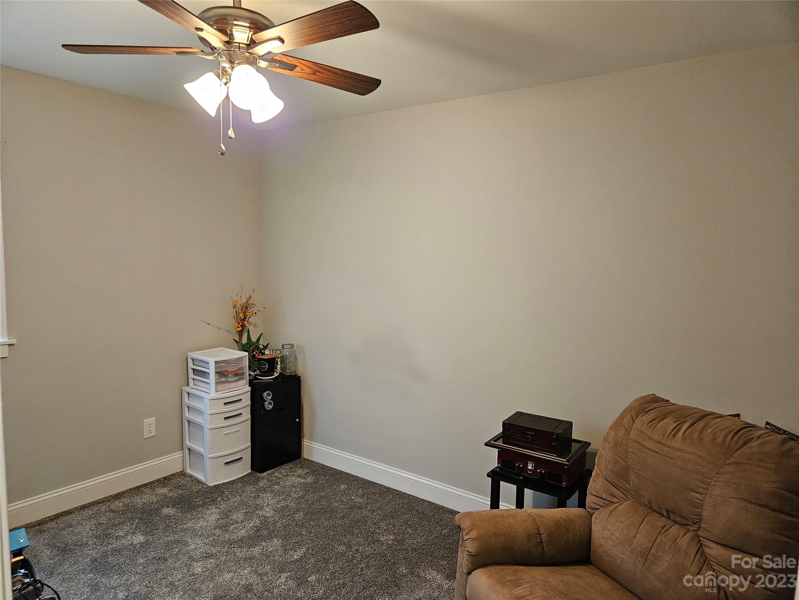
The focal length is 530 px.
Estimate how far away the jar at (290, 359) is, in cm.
391.0
